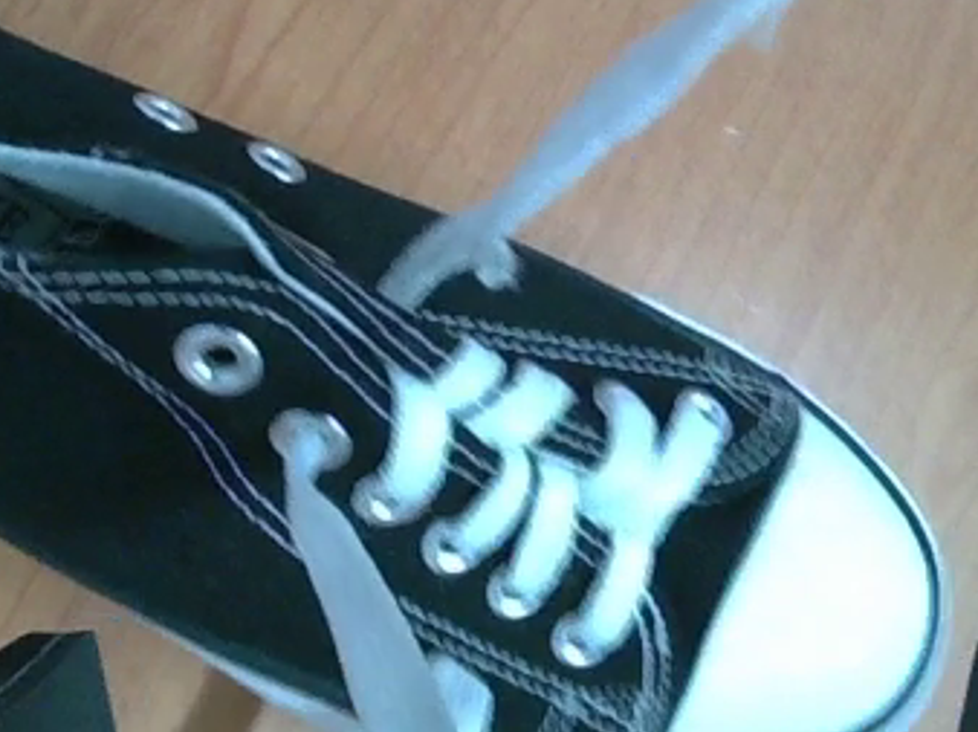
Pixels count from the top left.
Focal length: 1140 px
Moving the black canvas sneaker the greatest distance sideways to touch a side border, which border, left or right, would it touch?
Right

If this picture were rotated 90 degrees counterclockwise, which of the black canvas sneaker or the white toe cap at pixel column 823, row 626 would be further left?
The black canvas sneaker

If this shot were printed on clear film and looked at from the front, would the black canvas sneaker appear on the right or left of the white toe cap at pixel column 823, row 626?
Left

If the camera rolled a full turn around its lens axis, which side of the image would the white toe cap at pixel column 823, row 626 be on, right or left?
Right

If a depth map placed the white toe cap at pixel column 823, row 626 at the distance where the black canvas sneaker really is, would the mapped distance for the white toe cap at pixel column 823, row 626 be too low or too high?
Too low

